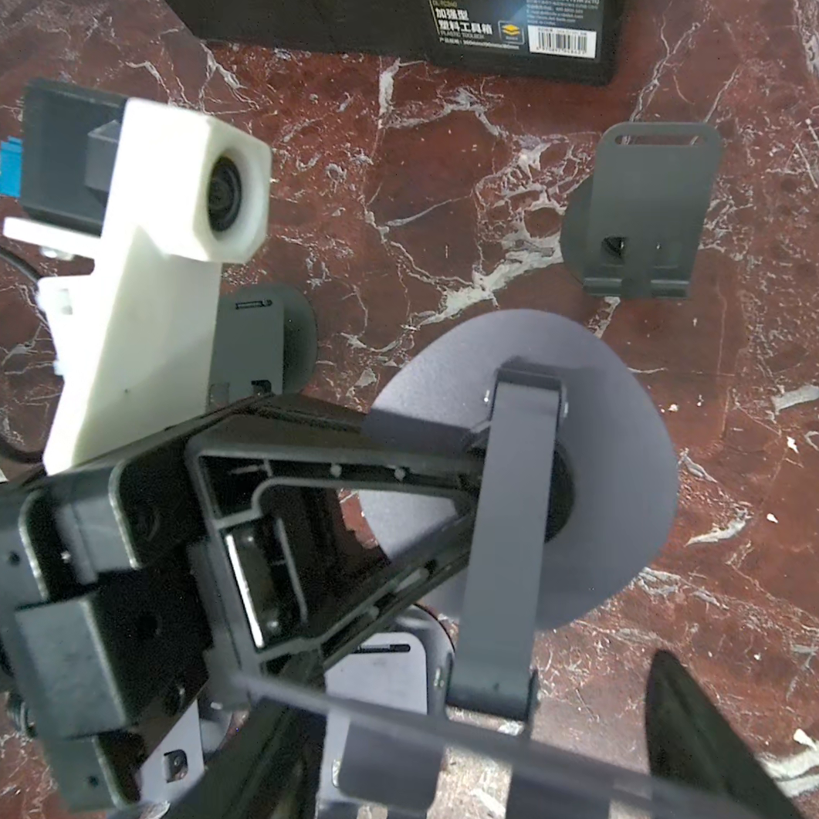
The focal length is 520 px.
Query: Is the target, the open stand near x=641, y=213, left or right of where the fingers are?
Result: right
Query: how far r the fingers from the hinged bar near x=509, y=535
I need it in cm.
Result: 2.8
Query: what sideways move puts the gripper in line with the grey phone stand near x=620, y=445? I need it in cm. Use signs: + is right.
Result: +3.5
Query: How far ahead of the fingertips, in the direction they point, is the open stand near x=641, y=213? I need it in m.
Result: 0.216
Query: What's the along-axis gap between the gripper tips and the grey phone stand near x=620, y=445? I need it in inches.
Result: 2.1
